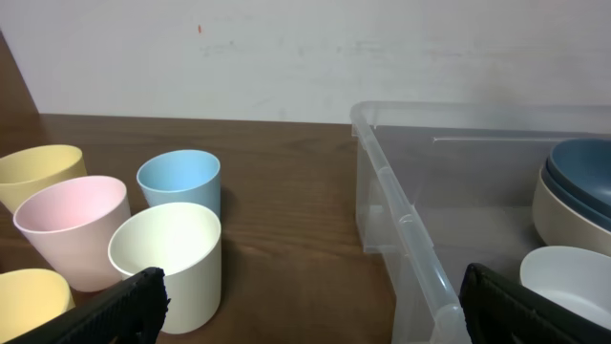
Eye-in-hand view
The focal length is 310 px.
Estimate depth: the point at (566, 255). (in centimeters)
Roughly 24.7 cm.
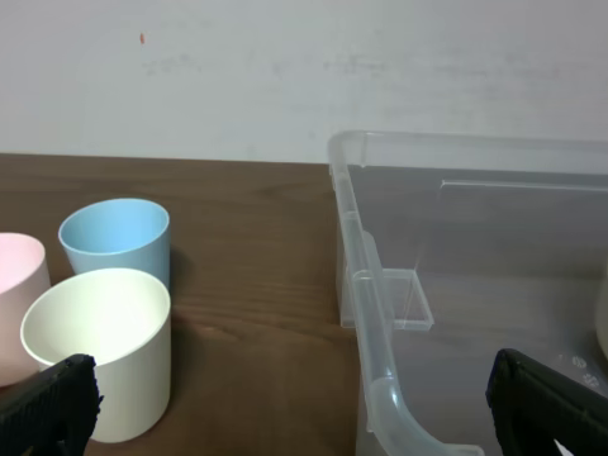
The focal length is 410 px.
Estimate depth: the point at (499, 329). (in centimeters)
Roughly 34.1 cm.
